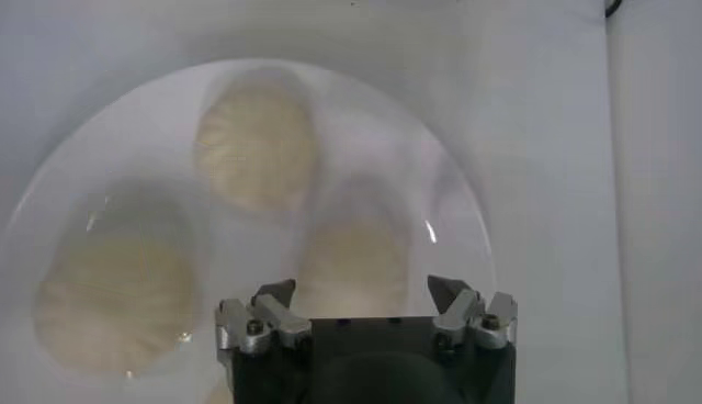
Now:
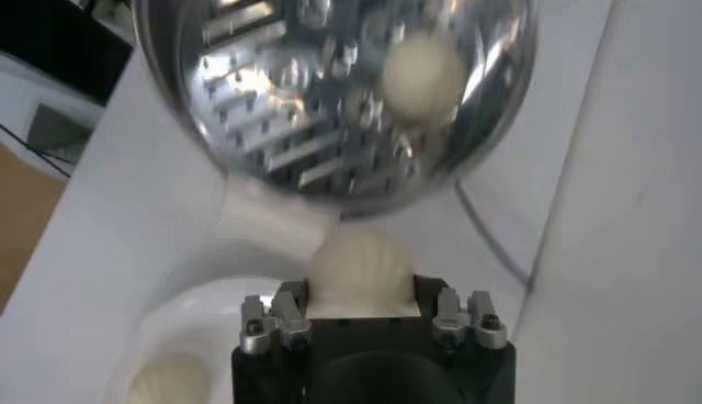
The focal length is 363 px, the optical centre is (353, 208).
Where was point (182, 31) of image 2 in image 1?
out of view
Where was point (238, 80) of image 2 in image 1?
out of view
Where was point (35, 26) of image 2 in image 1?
out of view
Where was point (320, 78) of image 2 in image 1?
out of view
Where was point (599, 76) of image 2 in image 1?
out of view
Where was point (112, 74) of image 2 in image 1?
out of view
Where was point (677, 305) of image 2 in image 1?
out of view
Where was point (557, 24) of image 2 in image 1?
out of view
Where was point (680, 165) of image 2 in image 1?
out of view
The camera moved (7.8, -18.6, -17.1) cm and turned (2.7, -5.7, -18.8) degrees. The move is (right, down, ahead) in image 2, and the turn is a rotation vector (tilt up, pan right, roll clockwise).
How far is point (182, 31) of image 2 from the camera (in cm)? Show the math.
In image 1: out of view, so can't triangulate
Estimated depth ≈ 31.0 cm
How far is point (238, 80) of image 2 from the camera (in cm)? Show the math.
In image 1: out of view, so can't triangulate
Estimated depth ≈ 31.9 cm
